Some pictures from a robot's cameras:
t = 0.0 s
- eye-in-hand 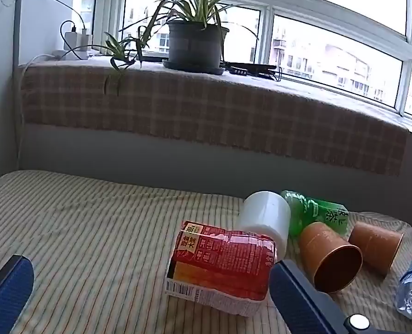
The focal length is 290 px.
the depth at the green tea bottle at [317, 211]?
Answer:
Maybe 0.403 m.
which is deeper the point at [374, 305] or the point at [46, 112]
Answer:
The point at [46, 112] is further away.
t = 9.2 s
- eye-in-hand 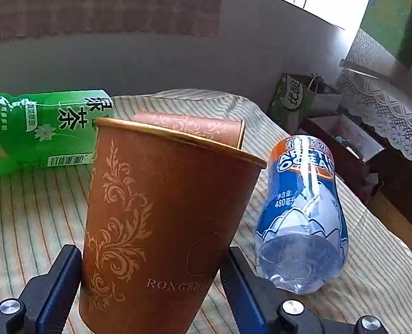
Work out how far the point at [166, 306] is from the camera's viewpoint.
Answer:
The point at [166, 306] sits about 0.092 m away.
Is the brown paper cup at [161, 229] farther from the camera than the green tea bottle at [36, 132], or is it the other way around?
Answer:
Probably the green tea bottle.
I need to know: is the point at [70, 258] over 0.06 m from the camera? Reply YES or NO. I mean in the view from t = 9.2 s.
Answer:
YES
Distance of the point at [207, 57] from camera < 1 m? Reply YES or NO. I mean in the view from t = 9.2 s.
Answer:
YES
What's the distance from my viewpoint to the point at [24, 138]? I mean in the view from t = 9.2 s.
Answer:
Looks like 0.165 m.
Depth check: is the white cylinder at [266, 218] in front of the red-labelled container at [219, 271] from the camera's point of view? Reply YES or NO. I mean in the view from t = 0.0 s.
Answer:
NO
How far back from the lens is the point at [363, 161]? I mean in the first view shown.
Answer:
Around 0.606 m.
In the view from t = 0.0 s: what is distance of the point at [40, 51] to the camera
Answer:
That's 0.562 m.
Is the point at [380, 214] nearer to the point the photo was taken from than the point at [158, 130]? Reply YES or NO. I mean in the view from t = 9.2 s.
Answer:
NO
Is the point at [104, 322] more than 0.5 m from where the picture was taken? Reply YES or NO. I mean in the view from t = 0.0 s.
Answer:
NO
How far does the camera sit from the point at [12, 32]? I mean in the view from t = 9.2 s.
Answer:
Estimated at 0.270 m.
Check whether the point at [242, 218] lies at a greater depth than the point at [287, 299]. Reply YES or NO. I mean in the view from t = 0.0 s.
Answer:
YES
